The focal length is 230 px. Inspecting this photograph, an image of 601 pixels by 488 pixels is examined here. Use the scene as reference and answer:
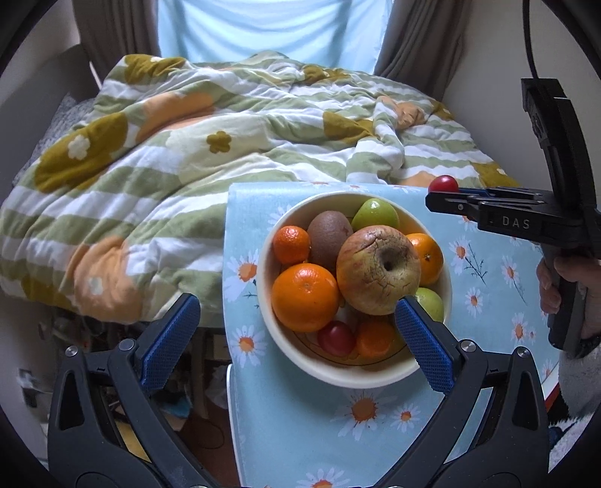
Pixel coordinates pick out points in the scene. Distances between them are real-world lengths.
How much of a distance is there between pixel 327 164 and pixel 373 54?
1156 mm

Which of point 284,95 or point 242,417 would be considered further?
point 284,95

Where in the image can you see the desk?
(301,431)

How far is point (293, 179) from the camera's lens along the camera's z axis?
1.577 feet

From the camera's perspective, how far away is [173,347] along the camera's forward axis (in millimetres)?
77

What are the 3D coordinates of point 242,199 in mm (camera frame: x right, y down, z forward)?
(-68, -36, 273)

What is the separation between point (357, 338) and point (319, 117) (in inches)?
23.54

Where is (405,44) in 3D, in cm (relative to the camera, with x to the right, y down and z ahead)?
(59.0, -103.3, 87.5)

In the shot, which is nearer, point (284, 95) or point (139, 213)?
point (139, 213)

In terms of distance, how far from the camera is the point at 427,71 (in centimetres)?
101.7

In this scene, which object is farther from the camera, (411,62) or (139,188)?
(411,62)

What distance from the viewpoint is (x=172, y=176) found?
48.6cm

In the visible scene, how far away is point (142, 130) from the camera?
49.7 centimetres

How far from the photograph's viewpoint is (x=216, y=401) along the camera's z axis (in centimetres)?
53.9

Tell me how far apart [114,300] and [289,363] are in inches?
16.32

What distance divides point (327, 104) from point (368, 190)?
1.996 ft

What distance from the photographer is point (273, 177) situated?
19.01 inches

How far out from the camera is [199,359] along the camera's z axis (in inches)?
23.25
